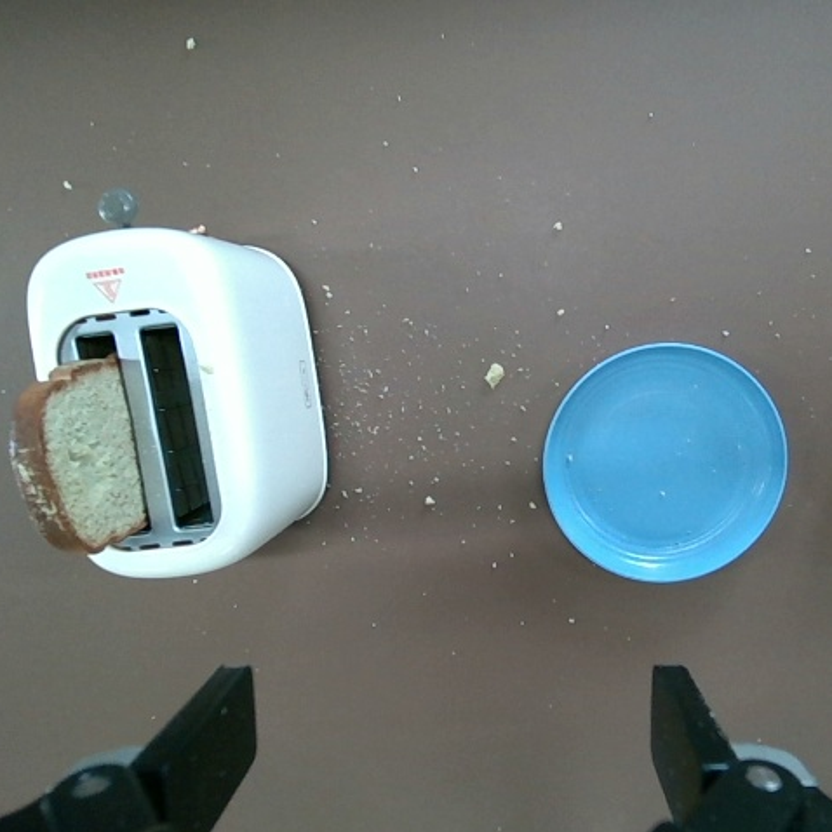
If I tell the robot to shift its gripper rightward in the camera frame, will that help it reach the slice near x=72, y=451?
no
Should the gripper head left in the camera's view if it wants to get sideways closer to the slice near x=72, y=451?
yes
